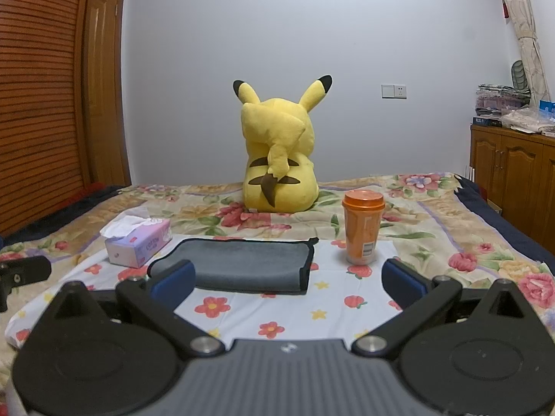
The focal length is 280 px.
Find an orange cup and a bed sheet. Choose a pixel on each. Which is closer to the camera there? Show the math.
Orange cup: at (364, 205), depth ≈ 49.4 cm
Bed sheet: at (436, 235), depth ≈ 65.3 cm
Comparison: 49.4 < 65.3
Closer: orange cup
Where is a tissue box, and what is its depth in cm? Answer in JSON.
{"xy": [132, 250], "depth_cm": 50.6}
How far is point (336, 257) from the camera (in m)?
0.565
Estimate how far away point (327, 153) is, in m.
1.840
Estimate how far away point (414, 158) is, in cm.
179.1
